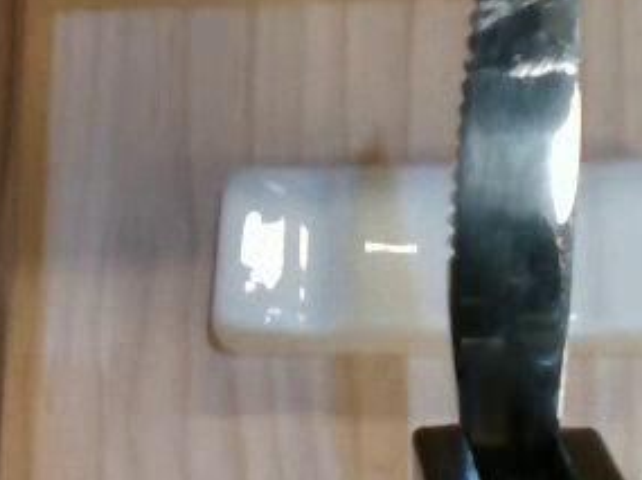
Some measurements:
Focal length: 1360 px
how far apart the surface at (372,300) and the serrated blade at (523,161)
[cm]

15.4 centimeters

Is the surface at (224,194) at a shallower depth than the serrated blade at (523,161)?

No

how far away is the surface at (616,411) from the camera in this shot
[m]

0.317 meters

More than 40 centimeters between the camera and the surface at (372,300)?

No

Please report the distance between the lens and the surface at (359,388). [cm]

32.4 centimeters

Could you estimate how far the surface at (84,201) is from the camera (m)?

0.342 meters

